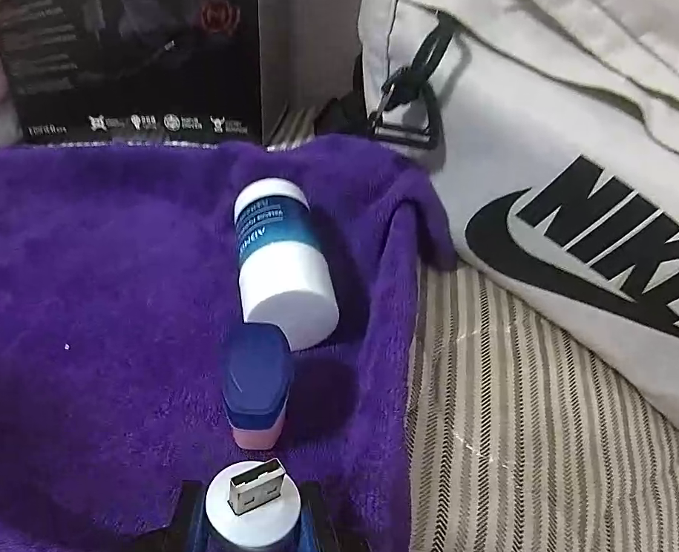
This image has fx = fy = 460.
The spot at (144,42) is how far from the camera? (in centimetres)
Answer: roughly 26 centimetres
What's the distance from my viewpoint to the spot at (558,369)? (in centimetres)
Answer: roughly 20 centimetres
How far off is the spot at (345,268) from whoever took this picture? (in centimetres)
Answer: roughly 21 centimetres
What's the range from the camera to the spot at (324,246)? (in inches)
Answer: roughly 9 inches
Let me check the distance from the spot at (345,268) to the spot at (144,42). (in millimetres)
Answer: roughly 205 millimetres
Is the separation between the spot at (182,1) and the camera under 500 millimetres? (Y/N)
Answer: Y
